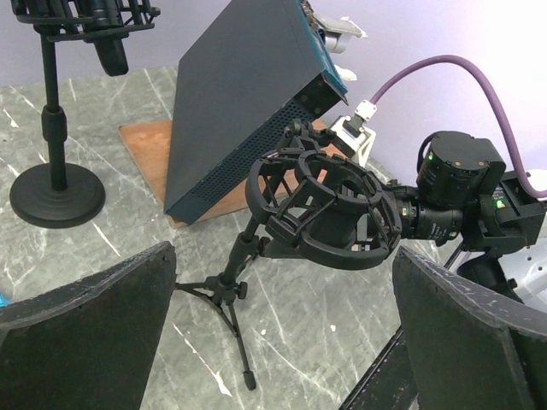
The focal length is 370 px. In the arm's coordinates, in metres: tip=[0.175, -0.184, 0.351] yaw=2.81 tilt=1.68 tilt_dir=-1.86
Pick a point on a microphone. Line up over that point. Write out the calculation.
Microphone: pixel (95, 25)
Where the gripper would land: below the picture
Gap right in the picture ≈ -0.152 m
Gap up in the picture ≈ 0.210 m
Picture right, in the arm's axes = (cos(yaw), sin(yaw)) = (cos(2.81), sin(2.81)) = (-0.946, 0.326)
Picture up, in the arm's axes = (-sin(yaw), cos(yaw)) = (-0.326, -0.946)
Move = gap right × picture right + gap up × picture up = -0.152 × (-0.946, 0.326) + 0.210 × (-0.326, -0.946) = (0.075, -0.248) m
Goal = tip + move = (0.175, -0.184) + (0.075, -0.248) = (0.250, -0.432) m
Distance to move = √(0.075² + (-0.248)²) = 0.259 m
Already lined up (within 0.02 m)? 0.259 ≥ 0.02, so no
